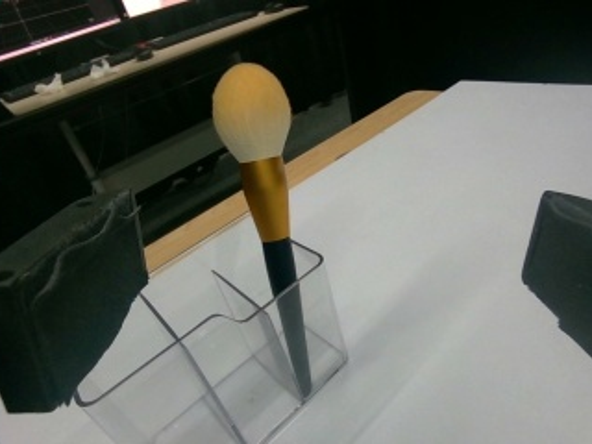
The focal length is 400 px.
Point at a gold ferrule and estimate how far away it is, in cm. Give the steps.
Pixel: (263, 172)
Endpoints: (260, 161), (273, 239)
Size in the image = sqrt((273 - 260)^2 + (239 - 161)^2) = 79 px
Actual size ≈ 4.4 cm
Distance from the camera = focal length * actual size / size in the image = 400 * 4.4 / 79 = 22.3 cm
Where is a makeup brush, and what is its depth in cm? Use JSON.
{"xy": [252, 111], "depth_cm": 20.3}
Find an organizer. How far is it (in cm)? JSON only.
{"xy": [191, 382], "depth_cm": 18.3}
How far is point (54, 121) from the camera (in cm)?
94.9
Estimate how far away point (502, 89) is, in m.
0.582
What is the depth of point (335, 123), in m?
2.408
